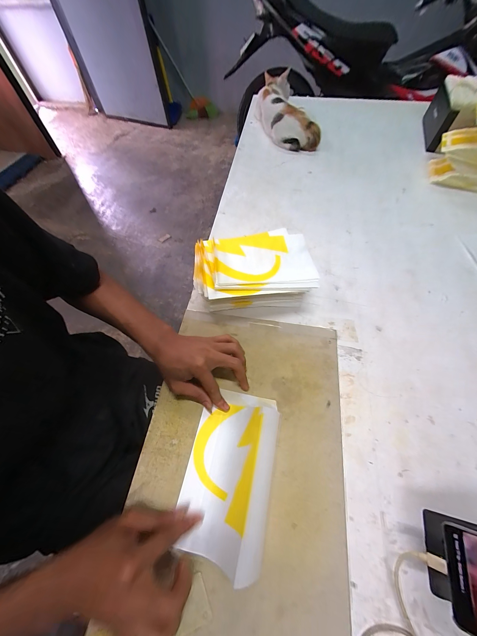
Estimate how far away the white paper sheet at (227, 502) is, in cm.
30.0
